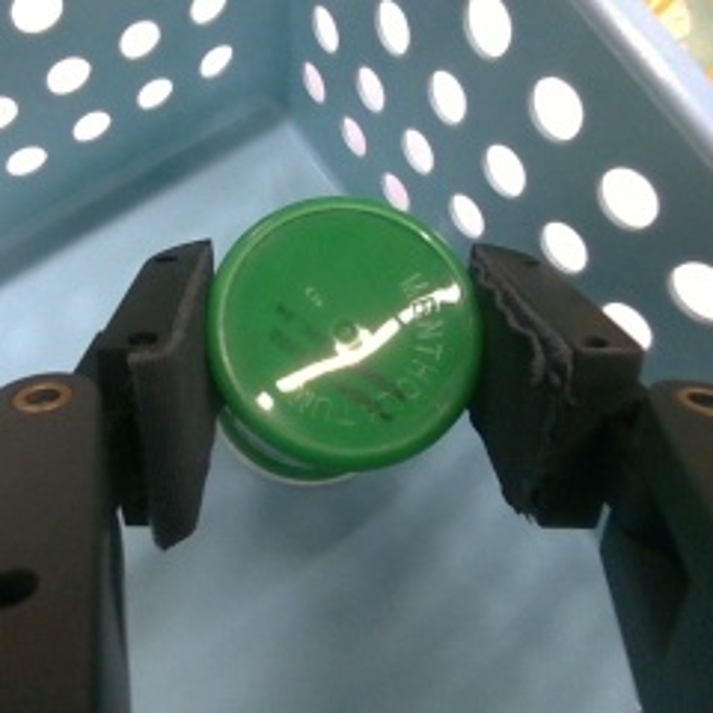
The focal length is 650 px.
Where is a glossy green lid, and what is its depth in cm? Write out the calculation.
Location: (343, 337)
Edge pixels: (316, 201), (369, 466)
Apparent size = √((369 − 316)² + (466 − 201)²) = 270 px
Physical size ≈ 4.0 cm
Distance from the camera = focal length × physical size / apparent size = 650 × 4.0 / 270 = 9.6 cm
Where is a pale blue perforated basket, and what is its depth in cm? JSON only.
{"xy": [619, 135], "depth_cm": 7.9}
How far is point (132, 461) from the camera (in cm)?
8.5
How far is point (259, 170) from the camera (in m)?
0.153
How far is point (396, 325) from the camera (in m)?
0.096
